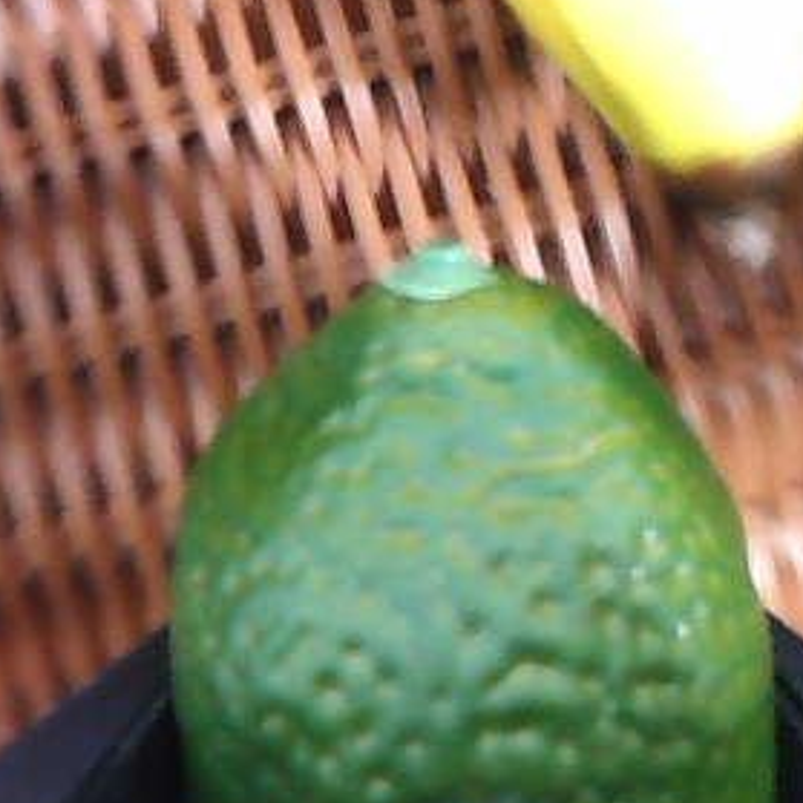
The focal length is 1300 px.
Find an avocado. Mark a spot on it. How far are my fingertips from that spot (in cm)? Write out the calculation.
Where the fingertips would meet: at (483, 646), depth ≈ 12.3 cm
Avocado: at (476, 709), depth ≈ 8.2 cm
Ahead = object depth - fingertip depth = 8.2 - 12.3 = -4.1 cm
Right of the fingertips ≈ -0.1 cm
Down from the fingertips ≈ -0.6 cm
Distance = √(ahead² + right² + down²) = √((-4.1)² + (-0.1)² + (-0.6)²) = 4.1 cm
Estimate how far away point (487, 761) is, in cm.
8.2
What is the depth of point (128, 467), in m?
0.154
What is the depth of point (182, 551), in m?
0.096
